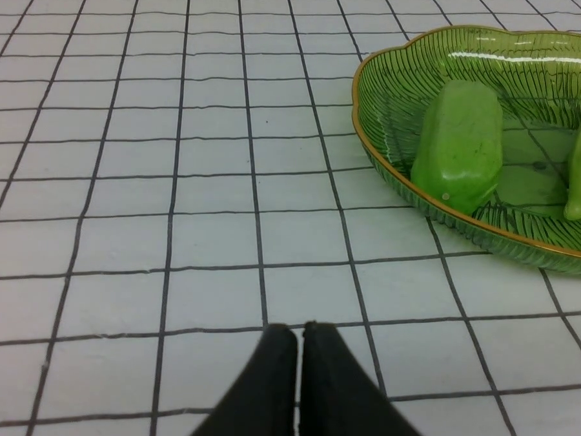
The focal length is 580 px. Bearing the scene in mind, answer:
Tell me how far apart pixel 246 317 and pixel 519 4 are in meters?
0.49

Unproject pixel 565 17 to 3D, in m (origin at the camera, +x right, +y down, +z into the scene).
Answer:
(0.262, -0.191, 0.559)

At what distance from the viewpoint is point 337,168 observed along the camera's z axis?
1.215ft

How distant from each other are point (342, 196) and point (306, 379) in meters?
0.26

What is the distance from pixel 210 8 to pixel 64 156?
24.6cm

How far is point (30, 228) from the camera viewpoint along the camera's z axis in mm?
318

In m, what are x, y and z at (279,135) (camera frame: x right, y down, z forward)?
(-0.007, -0.056, 0.396)

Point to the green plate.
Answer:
[389, 86]

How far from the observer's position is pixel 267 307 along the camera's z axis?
285 mm

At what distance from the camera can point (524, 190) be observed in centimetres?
35.9

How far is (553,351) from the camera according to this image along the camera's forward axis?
0.28 metres

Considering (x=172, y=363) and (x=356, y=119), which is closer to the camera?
(x=172, y=363)

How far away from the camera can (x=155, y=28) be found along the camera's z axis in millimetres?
505

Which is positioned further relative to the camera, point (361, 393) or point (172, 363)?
point (172, 363)

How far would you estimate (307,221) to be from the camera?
332 millimetres

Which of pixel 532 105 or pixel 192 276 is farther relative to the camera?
pixel 532 105

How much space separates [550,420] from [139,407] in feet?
0.57

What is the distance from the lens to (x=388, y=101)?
407mm

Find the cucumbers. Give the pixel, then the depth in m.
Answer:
(459,144), 0.316 m
